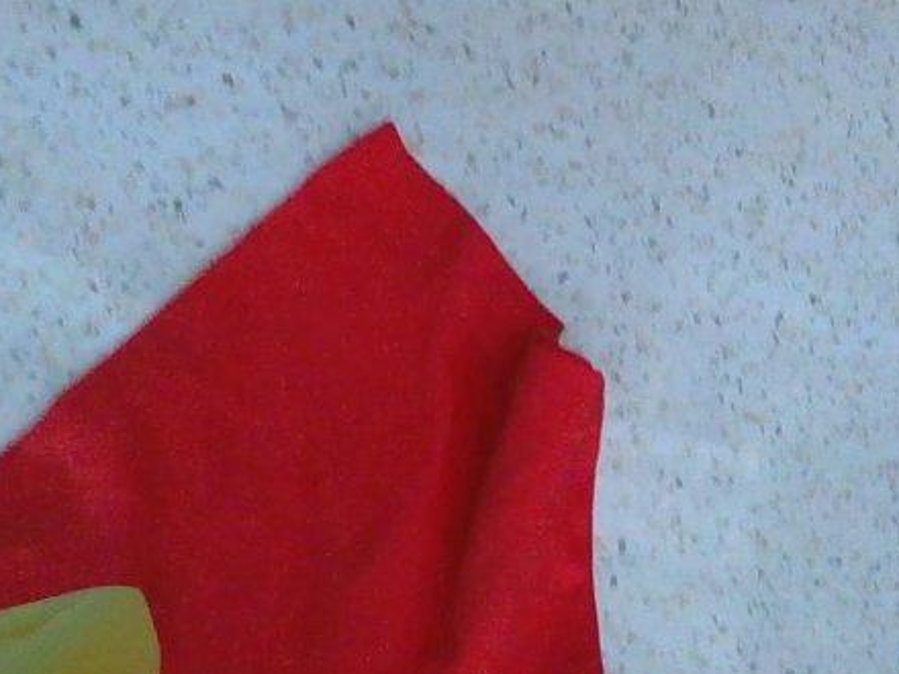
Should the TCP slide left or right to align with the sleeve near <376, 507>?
left
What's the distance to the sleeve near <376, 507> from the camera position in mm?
225
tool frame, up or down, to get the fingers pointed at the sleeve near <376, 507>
down
